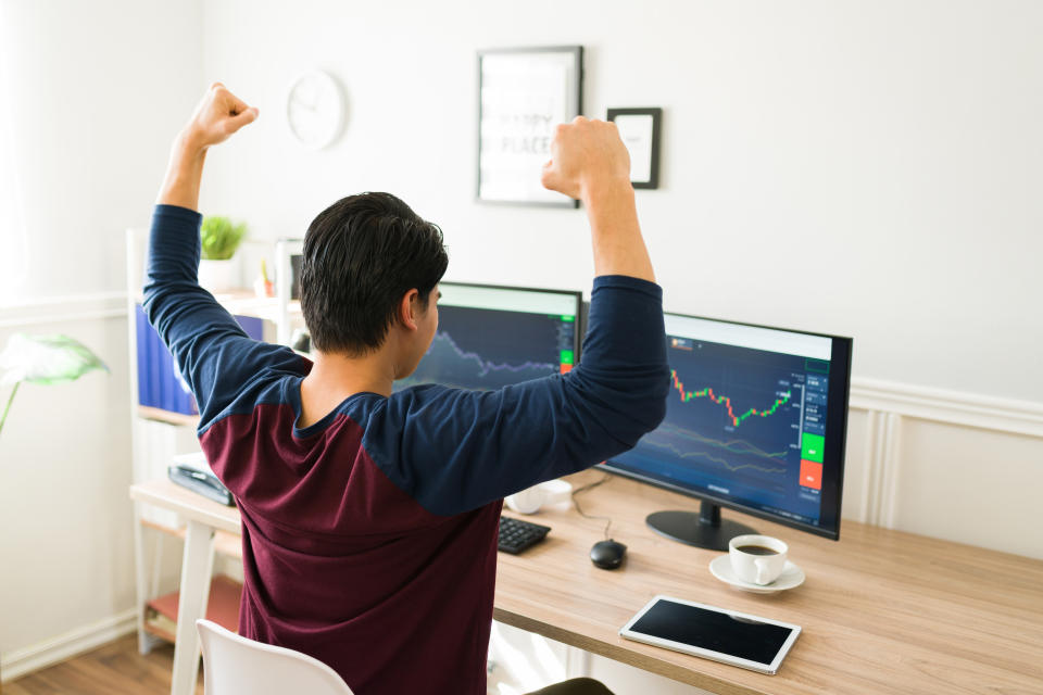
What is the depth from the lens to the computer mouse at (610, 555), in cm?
166.0
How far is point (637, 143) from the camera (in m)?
2.182
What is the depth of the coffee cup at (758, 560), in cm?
156.9
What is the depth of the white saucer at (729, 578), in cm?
160.4
